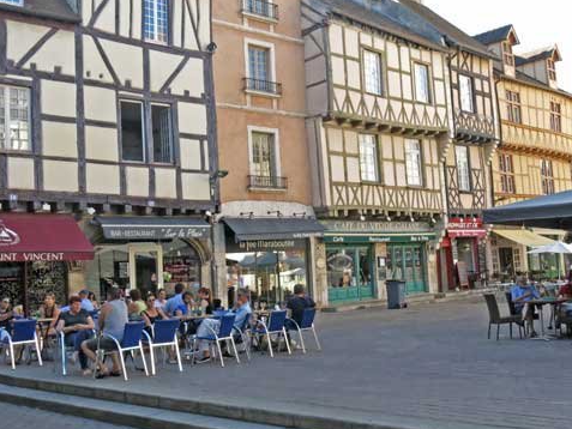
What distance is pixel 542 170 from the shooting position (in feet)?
111

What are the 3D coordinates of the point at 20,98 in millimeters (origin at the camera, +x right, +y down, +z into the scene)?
(-5809, -2541, 17185)

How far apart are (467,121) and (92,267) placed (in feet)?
51.8

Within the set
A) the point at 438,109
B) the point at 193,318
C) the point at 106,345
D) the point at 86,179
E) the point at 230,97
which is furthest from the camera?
the point at 438,109

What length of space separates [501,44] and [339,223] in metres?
13.4

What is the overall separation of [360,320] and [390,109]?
29.3ft

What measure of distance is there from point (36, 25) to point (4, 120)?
2.33 m

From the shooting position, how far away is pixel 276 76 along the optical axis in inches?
898

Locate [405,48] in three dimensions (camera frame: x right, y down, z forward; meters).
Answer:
(4.02, -5.57, 25.83)

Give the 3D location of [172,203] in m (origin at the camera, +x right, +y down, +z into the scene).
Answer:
(-2.82, -0.28, 19.35)

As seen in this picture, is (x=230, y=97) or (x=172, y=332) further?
(x=230, y=97)

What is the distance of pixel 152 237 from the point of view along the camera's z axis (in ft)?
61.2

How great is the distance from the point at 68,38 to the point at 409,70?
12.1m

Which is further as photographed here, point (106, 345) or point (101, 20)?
point (101, 20)

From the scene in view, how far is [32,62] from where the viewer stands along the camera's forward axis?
56.9 feet

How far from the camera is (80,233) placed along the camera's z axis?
17.3m

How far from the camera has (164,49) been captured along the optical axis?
19661 millimetres

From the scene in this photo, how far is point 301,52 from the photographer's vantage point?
928 inches

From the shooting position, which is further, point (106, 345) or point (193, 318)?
point (193, 318)

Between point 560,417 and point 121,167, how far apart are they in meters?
14.4

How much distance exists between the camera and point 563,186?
3490 cm

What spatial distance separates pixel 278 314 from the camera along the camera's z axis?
446 inches

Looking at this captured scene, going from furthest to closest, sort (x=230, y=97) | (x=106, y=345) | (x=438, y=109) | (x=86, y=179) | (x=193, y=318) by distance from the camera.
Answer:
(x=438, y=109) → (x=230, y=97) → (x=86, y=179) → (x=193, y=318) → (x=106, y=345)
